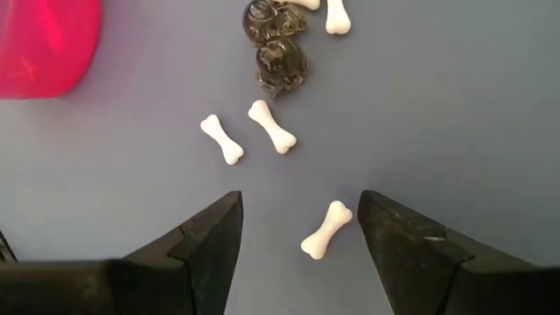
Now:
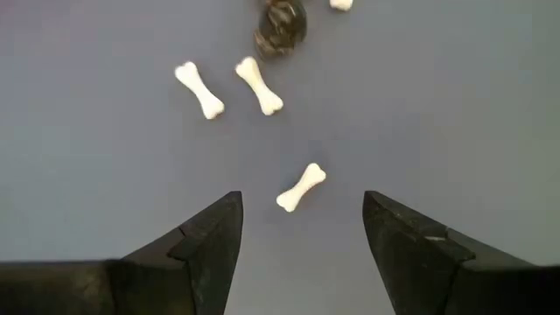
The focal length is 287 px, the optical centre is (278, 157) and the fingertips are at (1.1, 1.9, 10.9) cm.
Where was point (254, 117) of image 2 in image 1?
[273, 158]
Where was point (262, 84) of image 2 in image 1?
[273, 123]
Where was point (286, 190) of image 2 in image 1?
[311, 234]
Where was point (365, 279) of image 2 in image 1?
out of view
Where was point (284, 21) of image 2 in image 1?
[277, 58]
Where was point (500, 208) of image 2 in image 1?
out of view
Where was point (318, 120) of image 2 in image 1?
[336, 151]
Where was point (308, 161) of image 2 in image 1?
[330, 199]
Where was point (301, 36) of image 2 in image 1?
[299, 69]
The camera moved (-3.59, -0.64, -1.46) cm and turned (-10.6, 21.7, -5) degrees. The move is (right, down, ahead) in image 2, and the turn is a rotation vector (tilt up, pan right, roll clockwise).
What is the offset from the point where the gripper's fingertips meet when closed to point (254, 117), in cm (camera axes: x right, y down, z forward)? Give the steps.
Match in image 1: (273, 158)
Lens distortion: small
Corrected for the turn = (273, 158) rotated by (10.6, -21.7, 5) degrees = (159, 96)
Parallax in x = 159 − 254 = -95 px
Pixels from centre = 159 − 278 = -119 px
Depth = (focal length × move right − pixels from centre × move ahead) ÷ parallax = (287 × (-3.59) − (-119) × (-1.46)) ÷ (-95) = (-1030.33 − 173.74) ÷ (-95) = -1204.07 ÷ (-95) = 12.7 cm
Right of the camera = (x − centre x) × depth ÷ focal length = (254 − 278) × 12.7 ÷ 287 = -1.1 cm
Down from the camera = (y − centre y) × depth ÷ focal length = (117 − 157) × 12.7 ÷ 287 = -1.8 cm
Offset = (right, down, depth) − fingertips = (-1.1, -1.8, 12.7) − (1.1, 1.9, 10.9) = (-2.2, -3.7, 1.8) cm
Is that point where the fingertips would close? no
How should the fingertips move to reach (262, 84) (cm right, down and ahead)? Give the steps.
Match in image 1: (273, 123)
Lens distortion: small
Corrected for the turn = (273, 123) rotated by (10.6, -21.7, 5) degrees = (161, 56)
Parallax in x = 161 − 262 = -101 px
Pixels from centre = 161 − 278 = -117 px
Depth = (focal length × move right − pixels from centre × move ahead) ÷ parallax = (287 × (-3.59) − (-117) × (-1.46)) ÷ (-101) = (-1030.33 − 170.82) ÷ (-101) = -1201.15 ÷ (-101) = 11.9 cm
Right of the camera = (x − centre x) × depth ÷ focal length = (262 − 278) × 11.9 ÷ 287 = -0.7 cm
Down from the camera = (y − centre y) × depth ÷ focal length = (84 − 157) × 11.9 ÷ 287 = -3.0 cm
Offset = (right, down, depth) − fingertips = (-0.7, -3.0, 11.9) − (1.1, 1.9, 10.9) = (-1.8, -4.9, 1.0) cm
Is that point where the fingertips would close? no
